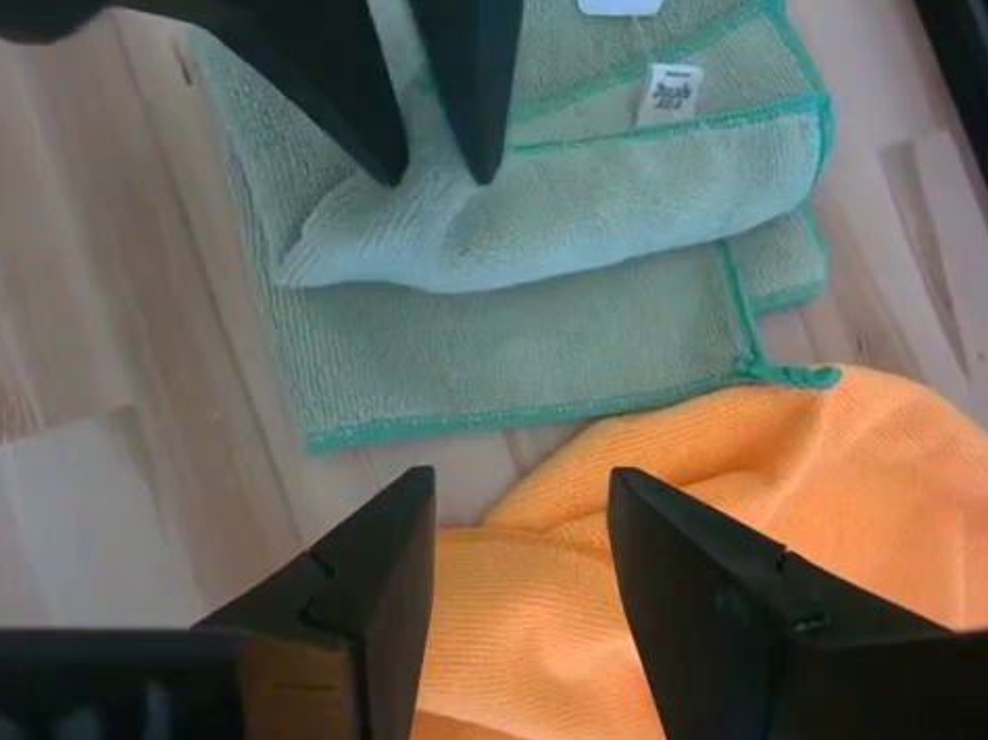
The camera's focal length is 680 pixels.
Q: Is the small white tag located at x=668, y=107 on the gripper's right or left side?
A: right
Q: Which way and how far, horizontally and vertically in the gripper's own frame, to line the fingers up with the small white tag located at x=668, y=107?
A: right 67 mm and up 60 mm
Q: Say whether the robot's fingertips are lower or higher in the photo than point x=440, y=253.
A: lower
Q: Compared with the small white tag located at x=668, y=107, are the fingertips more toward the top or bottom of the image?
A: bottom
